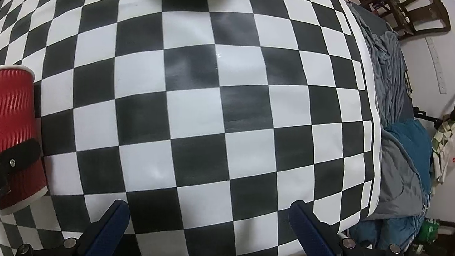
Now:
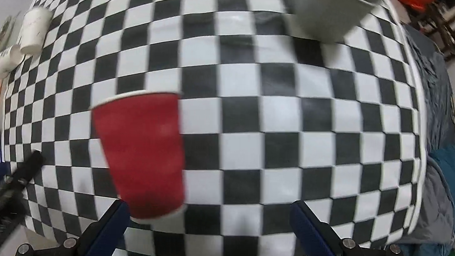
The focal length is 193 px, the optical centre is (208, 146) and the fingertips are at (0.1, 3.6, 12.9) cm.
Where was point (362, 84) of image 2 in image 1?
[267, 27]
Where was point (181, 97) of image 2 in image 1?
[41, 77]
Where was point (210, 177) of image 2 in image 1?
[69, 161]
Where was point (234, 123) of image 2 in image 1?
[88, 93]
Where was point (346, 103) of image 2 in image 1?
[240, 49]
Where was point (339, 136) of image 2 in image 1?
[230, 91]
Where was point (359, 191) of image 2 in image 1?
[276, 167]
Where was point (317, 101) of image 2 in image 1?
[192, 50]
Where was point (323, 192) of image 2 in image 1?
[216, 172]
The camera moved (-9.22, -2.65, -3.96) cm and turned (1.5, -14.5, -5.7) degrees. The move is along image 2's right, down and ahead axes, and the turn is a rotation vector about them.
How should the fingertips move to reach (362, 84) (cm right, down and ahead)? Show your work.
In image 1: (267, 27)
Lens distortion: large, but it has little effect on this depth
Corrected for the turn = (267, 27) rotated by (-1.5, 14.5, 5.7) degrees = (338, 29)
Parallax in y = 29 - 84 = -55 px
Pixels from centre = 29 - 146 = -117 px
Depth = (focal length * move down - pixels from centre * move ahead) / parallax = (193 * (-2.65) - (-117) * (-3.96)) / (-55) = (-511.45 - 463.32) / (-55) = -974.77 / (-55) = 17.7 cm
Right of the camera ~ 19.6 cm
Down from the camera ~ -8.0 cm
Offset = (right, down, depth) - fingertips = (19.6, -8.0, 17.7) - (0.1, 3.6, 12.9) = (19.5, -11.6, 4.8) cm
Is that point where the fingertips would close? no
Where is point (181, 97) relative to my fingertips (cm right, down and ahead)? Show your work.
In image 1: (41, 77)
Lens distortion: too large to triangulate
Depth by eye ~ 21.3 cm
Right of the camera ~ -3.1 cm
Down from the camera ~ -5.6 cm
Offset = (right, down, depth) - fingertips = (-3.1, -5.6, 21.3) - (0.1, 3.6, 12.9) = (-3.2, -9.2, 8.4) cm
Is that point where the fingertips would close? no
